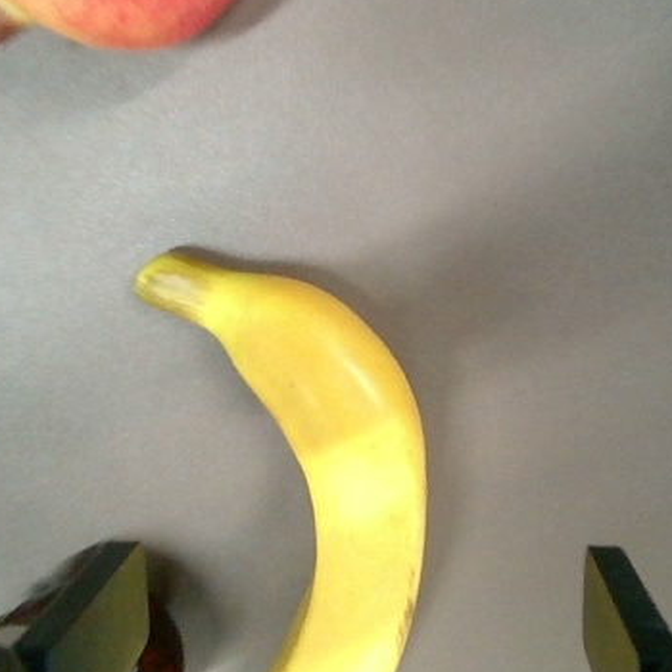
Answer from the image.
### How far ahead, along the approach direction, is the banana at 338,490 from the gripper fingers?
0.049 m

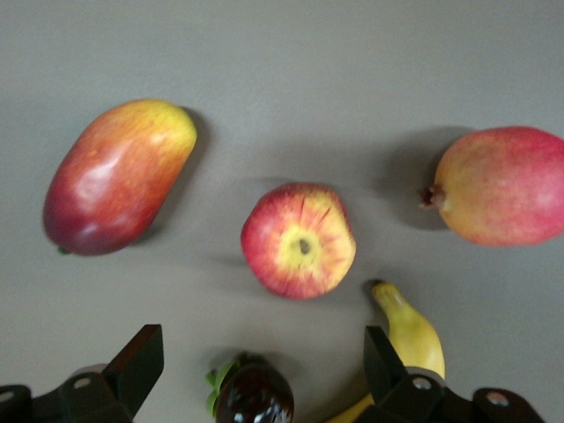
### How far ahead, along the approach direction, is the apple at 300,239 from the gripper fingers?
0.035 m

